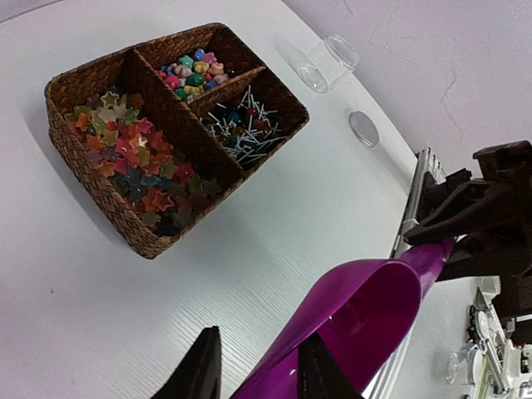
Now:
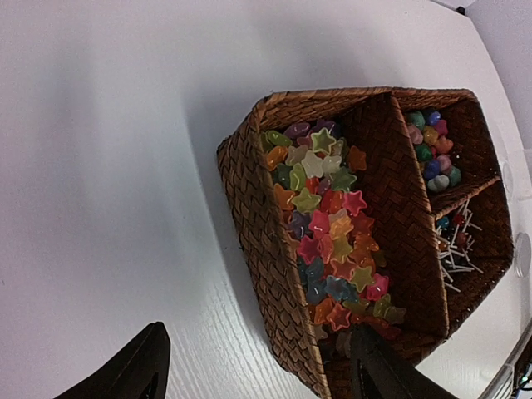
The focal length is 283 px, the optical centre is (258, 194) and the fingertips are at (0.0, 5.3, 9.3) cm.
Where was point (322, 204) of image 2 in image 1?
[123, 135]
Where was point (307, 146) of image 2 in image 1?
[101, 106]
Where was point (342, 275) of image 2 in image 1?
[152, 173]
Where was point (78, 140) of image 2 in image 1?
out of view
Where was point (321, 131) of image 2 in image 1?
[107, 94]
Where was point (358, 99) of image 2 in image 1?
[119, 62]
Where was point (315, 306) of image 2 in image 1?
[141, 199]
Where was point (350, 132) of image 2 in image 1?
[128, 86]
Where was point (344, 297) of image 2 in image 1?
[158, 185]
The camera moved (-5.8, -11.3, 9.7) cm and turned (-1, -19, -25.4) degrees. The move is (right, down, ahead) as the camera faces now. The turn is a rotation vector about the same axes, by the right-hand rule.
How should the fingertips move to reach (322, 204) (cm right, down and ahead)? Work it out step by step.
Same point in image 1: (123, 135)
Lens distortion: too large to triangulate
Depth ≈ 20.8 cm
Right of the camera ≈ 4.9 cm
Down from the camera ≈ 0.7 cm
Offset = (right, down, depth) - fingertips = (4.9, 0.7, 20.8) - (0.0, 5.3, 9.3) = (4.9, -4.6, 11.5) cm
Would the fingertips close on that exact spot? no
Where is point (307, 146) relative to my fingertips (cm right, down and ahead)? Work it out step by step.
Same point in image 1: (101, 106)
Lens distortion: too large to triangulate
Depth ≈ 20.9 cm
Right of the camera = (x - centre x) * depth / focal length = (307 - 258) * 20.9 / 283 = 3.6 cm
Down from the camera = (y - centre y) * depth / focal length = (146 - 194) * 20.9 / 283 = -3.5 cm
Offset = (right, down, depth) - fingertips = (3.6, -3.5, 20.9) - (0.0, 5.3, 9.3) = (3.6, -8.8, 11.6) cm
Would the fingertips close on that exact spot? no
